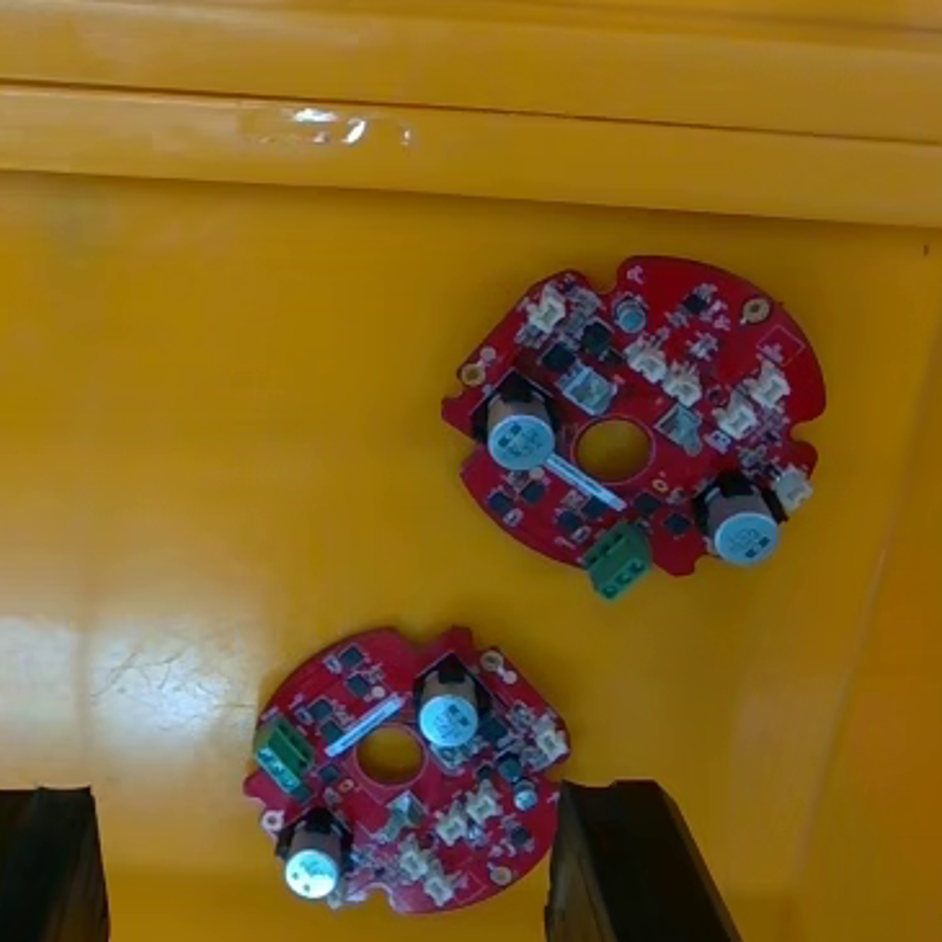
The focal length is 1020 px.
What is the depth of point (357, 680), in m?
0.289
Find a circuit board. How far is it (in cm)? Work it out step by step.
Location: (476, 819)
Opposite edges: (309, 662), (513, 881)
Size in pixels = √((513 − 309)² + (881 − 662)²) = 299 px
Real size ≈ 9.1 cm
Distance from the camera = focal length × real size / size in pixels = 1020 × 9.1 / 299 = 31.0 cm
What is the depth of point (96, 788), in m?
0.310
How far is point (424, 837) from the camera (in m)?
0.296
